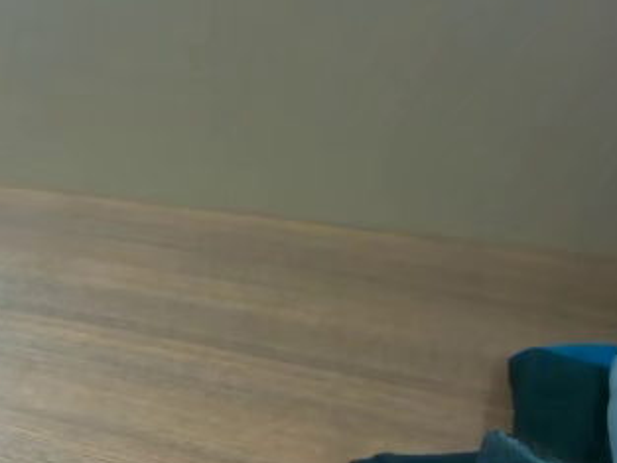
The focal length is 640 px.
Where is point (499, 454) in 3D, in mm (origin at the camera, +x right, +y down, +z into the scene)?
(26, 32, 97)

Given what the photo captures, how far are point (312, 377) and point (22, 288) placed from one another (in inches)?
9.59

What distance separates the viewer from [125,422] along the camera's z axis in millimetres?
365

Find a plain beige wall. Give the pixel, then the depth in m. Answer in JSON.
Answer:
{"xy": [190, 34], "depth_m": 0.578}

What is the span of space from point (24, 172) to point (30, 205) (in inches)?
2.28

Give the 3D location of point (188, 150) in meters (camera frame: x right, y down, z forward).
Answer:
(-0.121, -0.081, 0.628)

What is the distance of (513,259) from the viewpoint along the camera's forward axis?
0.602 metres

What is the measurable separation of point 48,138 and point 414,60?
374 millimetres

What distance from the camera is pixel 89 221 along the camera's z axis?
60.6 centimetres

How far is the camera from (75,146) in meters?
0.643

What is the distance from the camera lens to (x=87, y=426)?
0.357m

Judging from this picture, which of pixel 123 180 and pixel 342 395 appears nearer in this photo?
pixel 342 395

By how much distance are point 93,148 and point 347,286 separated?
0.306m

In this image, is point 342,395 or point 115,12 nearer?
point 342,395

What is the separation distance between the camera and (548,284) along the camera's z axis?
1.854ft

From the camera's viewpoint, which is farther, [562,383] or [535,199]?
[535,199]

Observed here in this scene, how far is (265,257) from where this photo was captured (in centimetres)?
56.9

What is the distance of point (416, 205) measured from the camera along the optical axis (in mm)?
621
